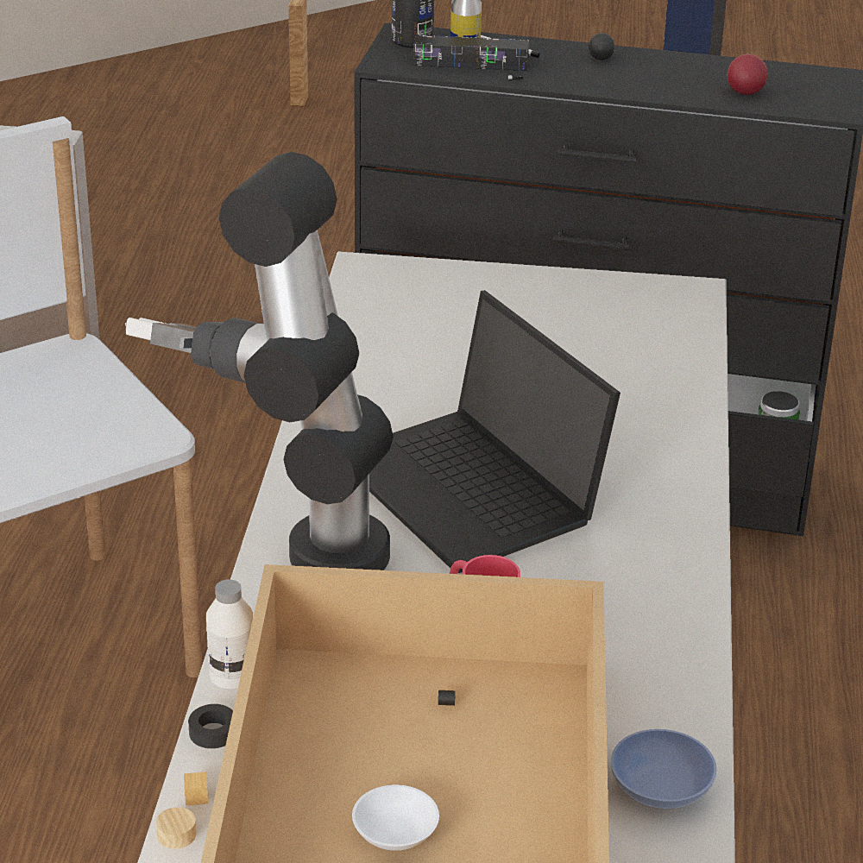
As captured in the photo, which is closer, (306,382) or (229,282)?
(306,382)

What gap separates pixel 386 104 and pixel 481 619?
4.266ft

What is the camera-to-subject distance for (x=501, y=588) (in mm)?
2364

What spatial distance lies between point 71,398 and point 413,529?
32.53 inches

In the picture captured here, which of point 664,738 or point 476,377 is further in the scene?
point 476,377

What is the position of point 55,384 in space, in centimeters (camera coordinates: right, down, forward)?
(-60.7, -7.6, 325.5)

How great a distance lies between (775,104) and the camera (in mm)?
3335

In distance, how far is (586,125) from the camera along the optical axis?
336.6 centimetres

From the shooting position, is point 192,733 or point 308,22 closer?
point 192,733

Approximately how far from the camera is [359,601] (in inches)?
93.99

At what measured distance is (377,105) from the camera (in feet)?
11.248

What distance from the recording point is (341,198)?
15.904ft

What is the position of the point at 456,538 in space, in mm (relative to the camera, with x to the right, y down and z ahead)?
(32, 138, 2615)

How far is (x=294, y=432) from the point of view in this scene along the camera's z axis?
2838 millimetres

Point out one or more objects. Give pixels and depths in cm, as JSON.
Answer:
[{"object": "bowl", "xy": [395, 816], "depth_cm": 219.3}, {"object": "cube", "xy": [195, 788], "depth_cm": 219.9}]

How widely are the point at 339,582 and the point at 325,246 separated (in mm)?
2353

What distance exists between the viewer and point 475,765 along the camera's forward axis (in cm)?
226.8

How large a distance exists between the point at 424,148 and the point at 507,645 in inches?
50.52
